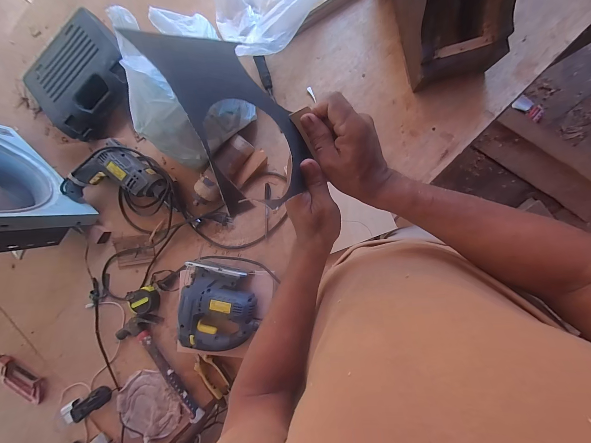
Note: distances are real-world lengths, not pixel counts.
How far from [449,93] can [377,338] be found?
607 mm

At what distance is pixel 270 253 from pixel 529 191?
1.306 metres

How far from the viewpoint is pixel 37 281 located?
739 mm

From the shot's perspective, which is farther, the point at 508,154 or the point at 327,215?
the point at 508,154

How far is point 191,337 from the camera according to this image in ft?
1.831

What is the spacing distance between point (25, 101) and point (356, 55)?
0.952 metres

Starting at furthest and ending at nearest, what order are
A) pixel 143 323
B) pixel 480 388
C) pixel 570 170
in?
pixel 570 170
pixel 143 323
pixel 480 388

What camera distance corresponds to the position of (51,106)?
63.4 centimetres

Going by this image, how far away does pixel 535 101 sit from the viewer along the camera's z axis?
1.151 m

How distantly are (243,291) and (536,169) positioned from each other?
55.17 inches

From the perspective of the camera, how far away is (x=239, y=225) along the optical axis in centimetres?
66.1

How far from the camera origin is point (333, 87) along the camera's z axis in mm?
614

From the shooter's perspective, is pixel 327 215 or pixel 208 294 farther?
pixel 208 294

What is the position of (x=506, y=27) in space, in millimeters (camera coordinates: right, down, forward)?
(396, -364, 465)

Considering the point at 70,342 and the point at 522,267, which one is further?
the point at 70,342

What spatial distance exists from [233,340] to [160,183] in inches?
17.18

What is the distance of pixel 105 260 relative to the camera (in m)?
0.710

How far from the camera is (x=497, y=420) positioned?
14.0 cm

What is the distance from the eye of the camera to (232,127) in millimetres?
571

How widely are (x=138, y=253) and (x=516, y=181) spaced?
158.6cm

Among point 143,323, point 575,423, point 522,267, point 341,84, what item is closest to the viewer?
point 575,423

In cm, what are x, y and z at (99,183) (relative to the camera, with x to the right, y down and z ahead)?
(-52.4, -10.1, 66.1)

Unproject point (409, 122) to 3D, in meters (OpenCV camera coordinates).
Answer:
(0.271, -0.236, 0.588)
